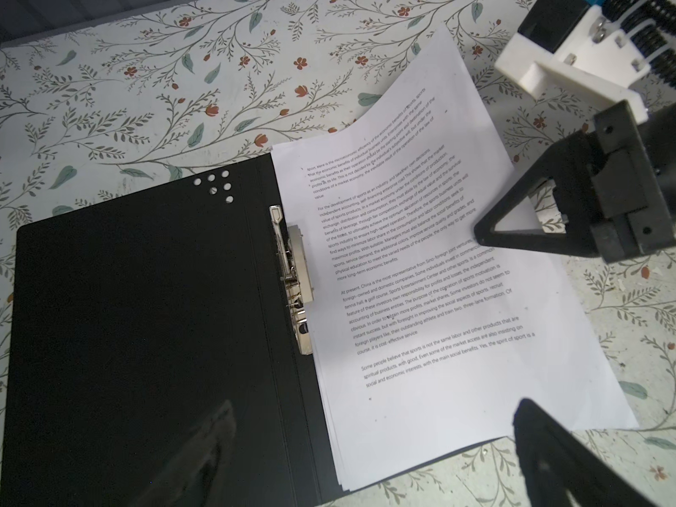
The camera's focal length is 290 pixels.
What's the distance from the claw tips to the metal clip located at (289, 249) (inches)? Reply in plain English.
Answer: 7.9 inches, roughly.
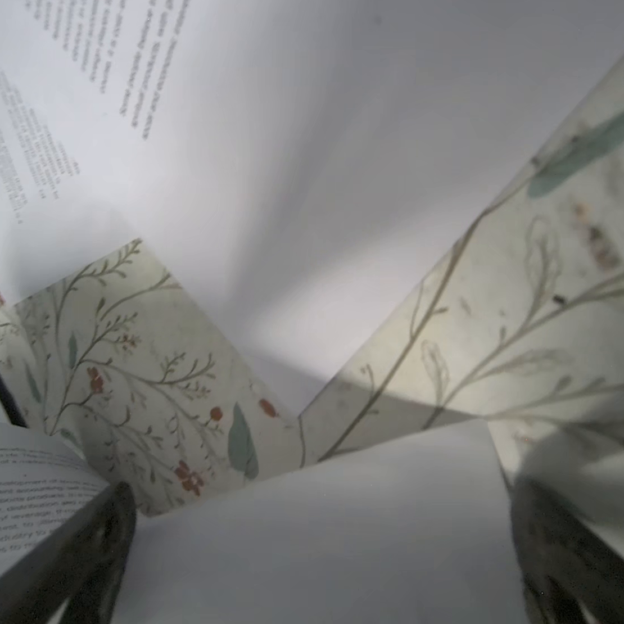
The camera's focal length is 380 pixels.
What's the distance from the claw tips to the white paper sheet located at (346, 98) (inches)? Reply in plain English.
Answer: 3.7 inches, roughly.
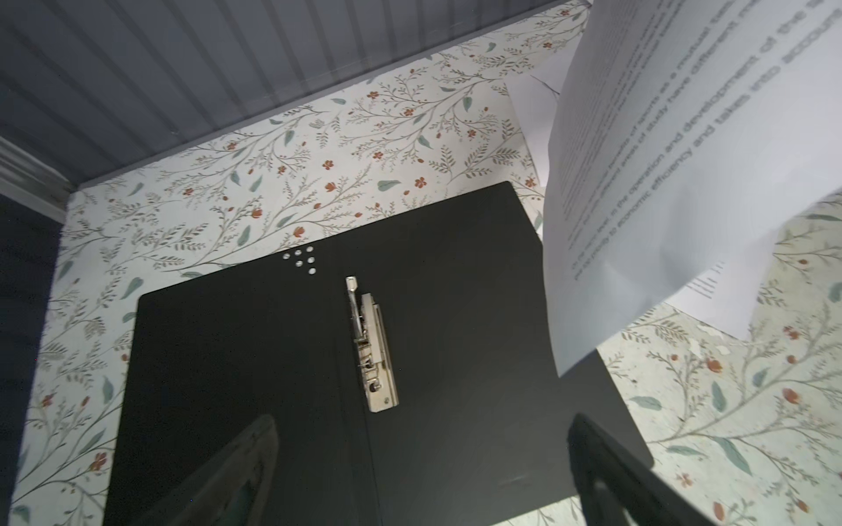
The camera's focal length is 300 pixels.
What's the distance from the claw tips to the black folder located at (244, 347) (inches)? Reply in plain English.
Answer: 12.1 inches, roughly.
